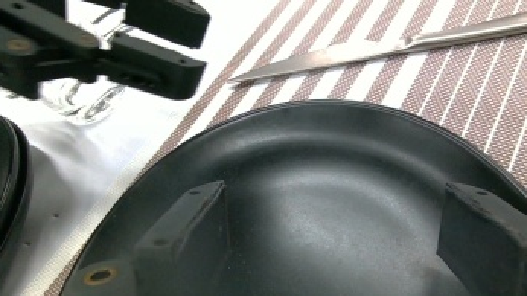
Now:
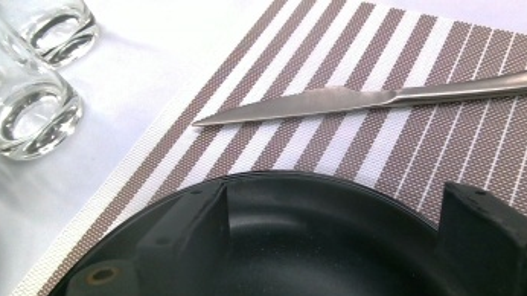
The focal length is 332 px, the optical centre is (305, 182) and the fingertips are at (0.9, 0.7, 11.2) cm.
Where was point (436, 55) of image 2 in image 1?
[453, 2]
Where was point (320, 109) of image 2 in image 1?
[342, 59]
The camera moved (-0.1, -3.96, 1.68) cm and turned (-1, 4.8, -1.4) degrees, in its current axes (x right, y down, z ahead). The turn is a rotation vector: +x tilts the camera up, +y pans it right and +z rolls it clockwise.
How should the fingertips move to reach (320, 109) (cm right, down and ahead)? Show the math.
Match in image 1: (342, 59)
Lens distortion: small
With the camera's turn undone = (342, 59) rotated by (1, -4.8, 1.4) degrees = (317, 54)
Parallax in y = 54 - 109 = -55 px
Pixels from centre = 54 - 182 = -128 px
Depth = (focal length × move down - pixels from centre × move ahead) / parallax = (332 × (-3.96) - (-128) × 1.68) / (-55) = (-1314.72 - (-215.04)) / (-55) = -1099.68 / (-55) = 20.0 cm
Right of the camera = (x - centre x) × depth / focal length = (320 - 305) × 20.0 / 332 = 0.9 cm
Down from the camera = (y - centre y) × depth / focal length = (109 - 182) × 20.0 / 332 = -4.4 cm
From the fingertips = (right, down, depth) - fingertips = (0.9, -4.4, 20.0) - (0.9, 0.7, 11.2) = (0.0, -5.1, 8.8) cm
Would closing now pinch that exact spot? no
